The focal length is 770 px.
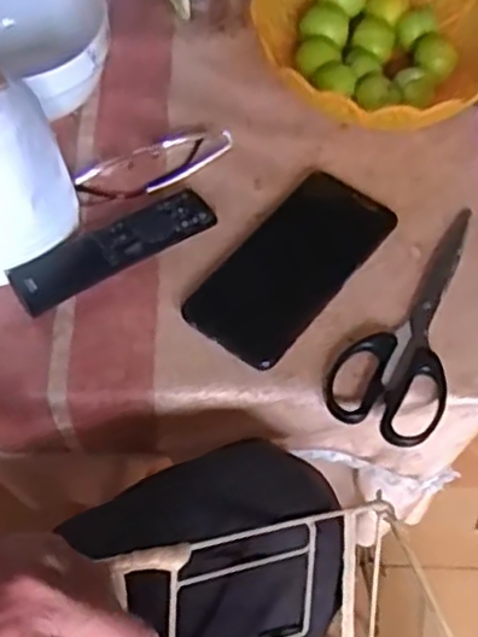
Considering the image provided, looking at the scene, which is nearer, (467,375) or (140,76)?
(467,375)

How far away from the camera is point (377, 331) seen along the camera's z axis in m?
0.526

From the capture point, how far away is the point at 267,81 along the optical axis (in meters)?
0.651

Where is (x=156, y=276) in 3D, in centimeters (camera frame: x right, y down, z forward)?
(-5.8, -2.6, 54.7)

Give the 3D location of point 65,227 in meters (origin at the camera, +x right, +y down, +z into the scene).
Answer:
(-0.118, -0.059, 0.540)

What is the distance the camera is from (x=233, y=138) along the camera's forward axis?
62.4 cm

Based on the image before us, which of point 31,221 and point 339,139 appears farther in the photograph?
point 339,139

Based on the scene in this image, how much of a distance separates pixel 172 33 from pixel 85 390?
0.336 metres

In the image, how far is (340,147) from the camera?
2.027 ft

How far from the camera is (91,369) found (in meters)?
0.514

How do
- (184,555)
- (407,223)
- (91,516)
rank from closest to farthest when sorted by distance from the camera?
(184,555), (91,516), (407,223)

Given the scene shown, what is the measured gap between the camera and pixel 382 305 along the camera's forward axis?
53.3 centimetres

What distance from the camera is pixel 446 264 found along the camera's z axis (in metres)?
0.555

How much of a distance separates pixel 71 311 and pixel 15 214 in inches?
2.79

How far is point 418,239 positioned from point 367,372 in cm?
12.1

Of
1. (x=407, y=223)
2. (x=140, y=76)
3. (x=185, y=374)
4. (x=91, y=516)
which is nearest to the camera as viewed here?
(x=91, y=516)

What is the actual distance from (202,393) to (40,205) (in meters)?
0.158

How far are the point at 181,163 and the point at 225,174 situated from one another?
1.32 inches

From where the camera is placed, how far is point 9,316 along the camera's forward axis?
0.528 m

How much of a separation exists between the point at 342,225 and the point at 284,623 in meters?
0.286

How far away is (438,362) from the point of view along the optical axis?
0.511 m

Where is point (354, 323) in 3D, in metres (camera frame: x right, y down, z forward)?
(0.078, 0.006, 0.527)
